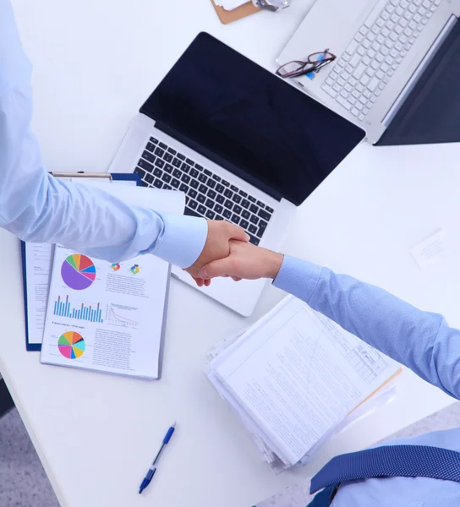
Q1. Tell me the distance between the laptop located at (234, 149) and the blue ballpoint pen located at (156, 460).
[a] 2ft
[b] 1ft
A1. a

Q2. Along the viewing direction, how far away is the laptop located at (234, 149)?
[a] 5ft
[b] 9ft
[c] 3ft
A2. a

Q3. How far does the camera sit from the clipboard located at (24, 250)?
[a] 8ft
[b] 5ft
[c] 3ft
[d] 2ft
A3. b

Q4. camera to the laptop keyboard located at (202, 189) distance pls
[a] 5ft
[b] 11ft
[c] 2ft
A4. a

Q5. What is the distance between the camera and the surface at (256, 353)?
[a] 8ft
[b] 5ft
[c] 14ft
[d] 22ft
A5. b

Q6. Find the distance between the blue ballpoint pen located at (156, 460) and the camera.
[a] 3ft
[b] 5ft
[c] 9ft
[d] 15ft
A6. b

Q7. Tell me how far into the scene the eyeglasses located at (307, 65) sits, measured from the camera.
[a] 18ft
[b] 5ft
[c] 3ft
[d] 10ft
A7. b

